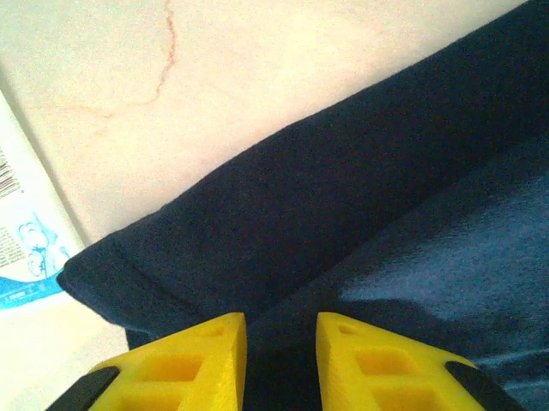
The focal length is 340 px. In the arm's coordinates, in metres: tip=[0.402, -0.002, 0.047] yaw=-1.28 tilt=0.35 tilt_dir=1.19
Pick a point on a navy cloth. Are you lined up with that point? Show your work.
Navy cloth: at (360, 198)
Where the gripper would land: (288, 313)
Gap right in the picture: about 0.020 m
Gap up in the picture: about 0.034 m
Picture right, in the arm's axes = (cos(yaw), sin(yaw)) = (cos(-1.28), sin(-1.28)) = (0.287, -0.958)
Picture up, in the arm's axes = (-sin(yaw), cos(yaw)) = (0.958, 0.287)
Move = gap right * picture right + gap up * picture up = 0.020 * (0.287, -0.958) + 0.034 * (0.958, 0.287) = (0.038, -0.009) m
New position = tip + move = (0.402, -0.002) + (0.038, -0.009) = (0.440, -0.011) m
Length of the move = sqrt(0.038^2 + (-0.009)^2) = 0.039 m
Lined up (within 0.02 m)? 0.039 >= 0.02, so no
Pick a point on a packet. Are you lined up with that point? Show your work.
Packet: at (21, 248)
Where the gripper would land: (288, 313)
Gap right in the picture: about -0.134 m
Gap up in the picture: about 0.001 m
Picture right, in the arm's axes = (cos(yaw), sin(yaw)) = (cos(-1.28), sin(-1.28)) = (0.287, -0.958)
Picture up, in the arm's axes = (-sin(yaw), cos(yaw)) = (0.958, 0.287)
Move = gap right * picture right + gap up * picture up = -0.134 * (0.287, -0.958) + 0.001 * (0.958, 0.287) = (-0.037, 0.129) m
New position = tip + move = (0.402, -0.002) + (-0.037, 0.129) = (0.365, 0.127) m
Length of the move = sqrt((-0.037)^2 + 0.129^2) = 0.134 m
Lined up (within 0.02 m)? 0.134 >= 0.02, so no
